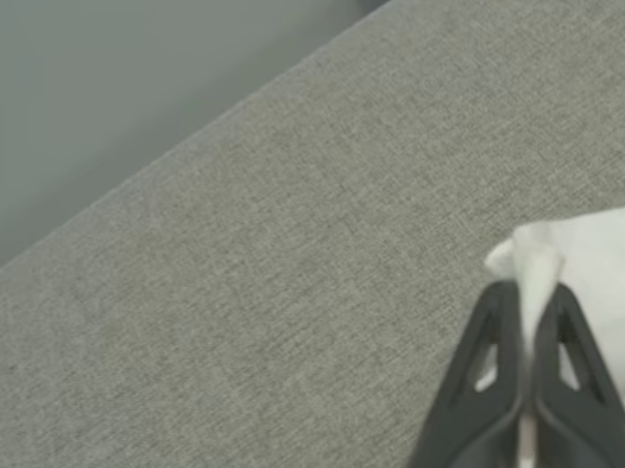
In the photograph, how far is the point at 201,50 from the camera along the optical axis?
1.870 feet

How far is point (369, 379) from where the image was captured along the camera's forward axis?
18.2 cm

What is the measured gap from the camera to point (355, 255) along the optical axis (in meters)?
0.202

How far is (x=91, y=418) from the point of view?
0.213 metres

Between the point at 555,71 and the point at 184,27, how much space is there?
0.394m

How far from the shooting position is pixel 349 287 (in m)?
0.197

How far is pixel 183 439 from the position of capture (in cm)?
19.6

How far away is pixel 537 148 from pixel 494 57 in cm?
4.1

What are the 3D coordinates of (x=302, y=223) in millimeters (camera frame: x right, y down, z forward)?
(-3, -3, 215)

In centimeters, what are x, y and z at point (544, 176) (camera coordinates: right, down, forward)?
(6.6, -1.7, 18.9)

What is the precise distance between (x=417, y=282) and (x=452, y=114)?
58 mm

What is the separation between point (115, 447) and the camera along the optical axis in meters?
0.205

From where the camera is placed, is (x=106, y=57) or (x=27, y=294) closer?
(x=27, y=294)

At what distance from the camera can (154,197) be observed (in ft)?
0.819

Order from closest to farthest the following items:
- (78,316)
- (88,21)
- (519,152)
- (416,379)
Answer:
1. (416,379)
2. (519,152)
3. (78,316)
4. (88,21)

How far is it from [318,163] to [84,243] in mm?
84

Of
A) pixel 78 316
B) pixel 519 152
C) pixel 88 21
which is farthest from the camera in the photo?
pixel 88 21

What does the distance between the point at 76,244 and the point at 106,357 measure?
4.8cm

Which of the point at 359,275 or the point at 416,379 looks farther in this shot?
the point at 359,275

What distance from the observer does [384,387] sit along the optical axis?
179 mm

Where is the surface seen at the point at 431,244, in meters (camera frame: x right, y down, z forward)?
(0.033, 0.003, 0.193)

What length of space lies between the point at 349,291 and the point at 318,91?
0.081 m
